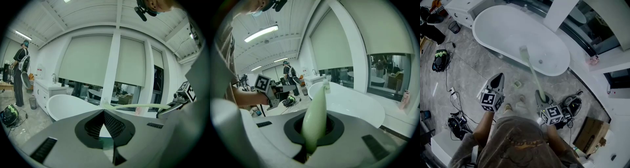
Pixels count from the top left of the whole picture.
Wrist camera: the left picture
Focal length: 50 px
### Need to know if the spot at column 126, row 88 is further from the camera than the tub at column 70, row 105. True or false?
true

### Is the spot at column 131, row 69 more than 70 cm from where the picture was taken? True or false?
true

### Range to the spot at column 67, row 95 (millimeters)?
818 mm

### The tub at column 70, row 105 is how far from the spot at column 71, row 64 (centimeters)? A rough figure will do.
111 cm

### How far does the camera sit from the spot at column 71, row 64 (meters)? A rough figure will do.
1.22 m

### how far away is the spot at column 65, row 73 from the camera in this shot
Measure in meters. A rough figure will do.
1.23 m

